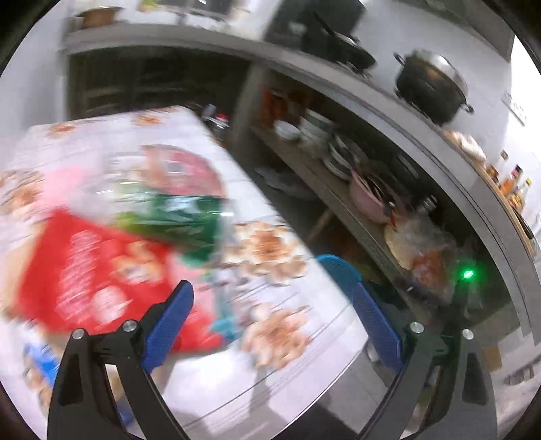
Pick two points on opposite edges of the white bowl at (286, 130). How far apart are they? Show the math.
Physical size ~ 12.6 cm
Edges: (273, 126), (299, 137)
Size in pixels = sqrt((299 - 273)**2 + (137 - 126)**2) = 28 px
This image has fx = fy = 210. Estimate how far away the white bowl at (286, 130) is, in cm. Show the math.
Depth = focal length * physical size / size in pixels = 210 * 12.6 / 28 = 94.5 cm
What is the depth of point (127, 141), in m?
0.348
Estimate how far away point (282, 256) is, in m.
0.300
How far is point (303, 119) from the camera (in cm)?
88.4
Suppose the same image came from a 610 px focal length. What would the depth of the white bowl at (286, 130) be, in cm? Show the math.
Depth = focal length * physical size / size in pixels = 610 * 12.6 / 28 = 274.5 cm
